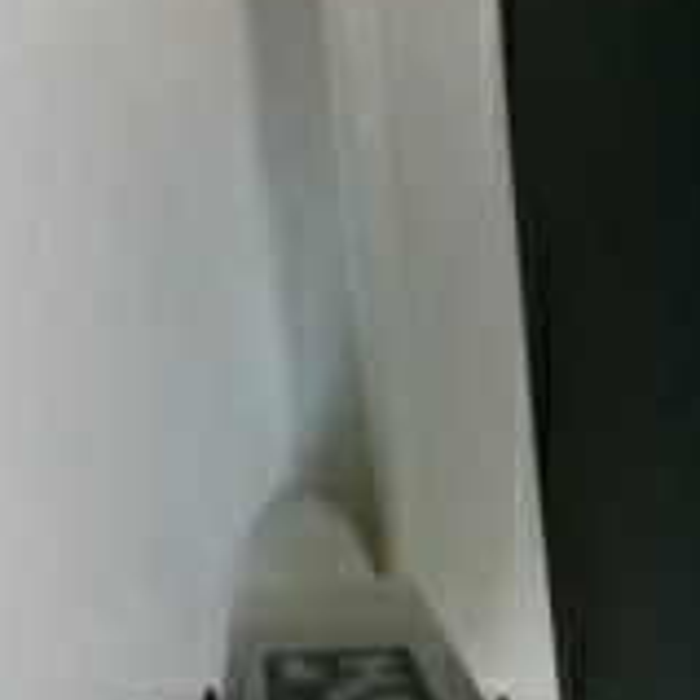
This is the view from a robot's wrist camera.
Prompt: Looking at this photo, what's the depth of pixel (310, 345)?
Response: 14.6 centimeters.

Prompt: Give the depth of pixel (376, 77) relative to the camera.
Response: 11.9 centimeters.

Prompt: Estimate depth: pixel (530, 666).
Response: 13.3 centimeters.

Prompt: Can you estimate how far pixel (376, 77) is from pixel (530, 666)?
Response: 6.8 centimeters.

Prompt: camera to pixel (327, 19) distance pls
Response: 14.2 centimeters.

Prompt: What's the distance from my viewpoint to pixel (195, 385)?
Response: 14.3 centimeters.

